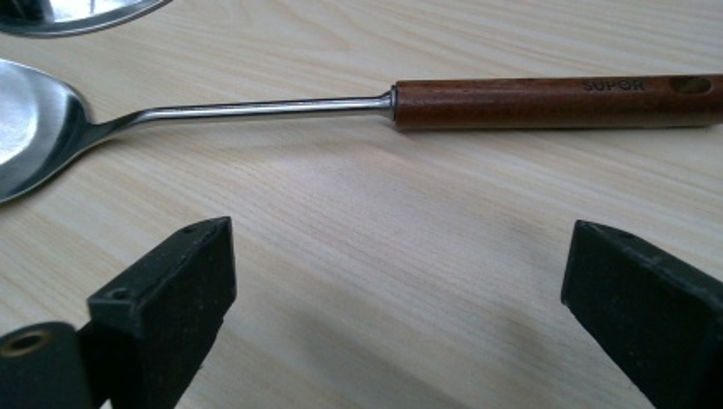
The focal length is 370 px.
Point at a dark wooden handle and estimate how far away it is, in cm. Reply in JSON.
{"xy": [679, 99], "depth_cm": 13.3}
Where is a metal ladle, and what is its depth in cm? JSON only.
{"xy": [48, 132], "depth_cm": 15.9}
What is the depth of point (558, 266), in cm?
11.7
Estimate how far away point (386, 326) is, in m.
0.112
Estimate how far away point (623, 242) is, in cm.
7.2
